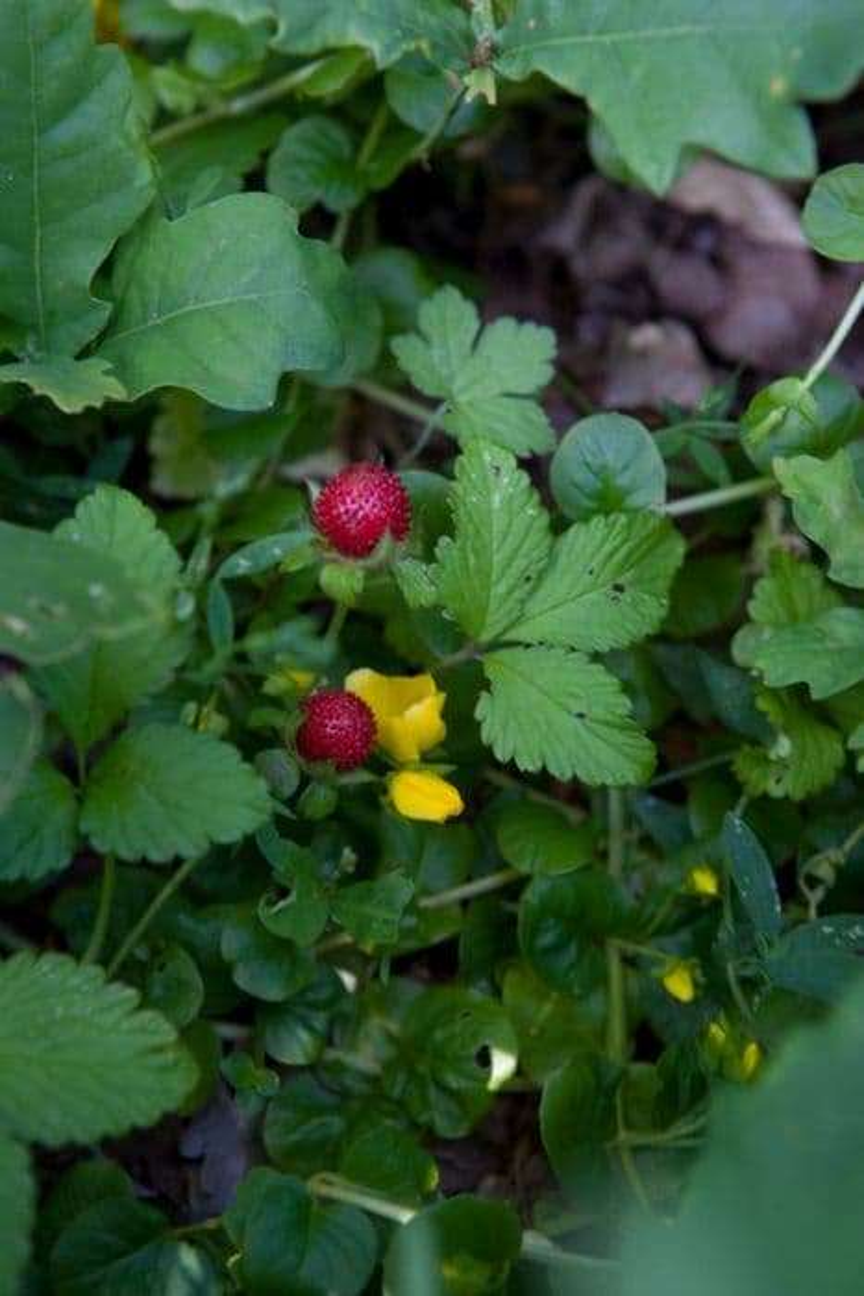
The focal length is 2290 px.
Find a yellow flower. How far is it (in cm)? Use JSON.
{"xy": [402, 711], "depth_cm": 30.7}
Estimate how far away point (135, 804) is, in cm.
28.5
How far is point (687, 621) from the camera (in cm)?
34.7
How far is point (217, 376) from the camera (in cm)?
30.9
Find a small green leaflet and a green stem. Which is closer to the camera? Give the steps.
Small green leaflet: at (491, 543), depth ≈ 29.9 cm
Green stem: at (239, 104), depth ≈ 35.2 cm
Depths: 29.9 < 35.2
Answer: small green leaflet
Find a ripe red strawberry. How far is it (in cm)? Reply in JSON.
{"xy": [363, 510], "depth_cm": 29.4}
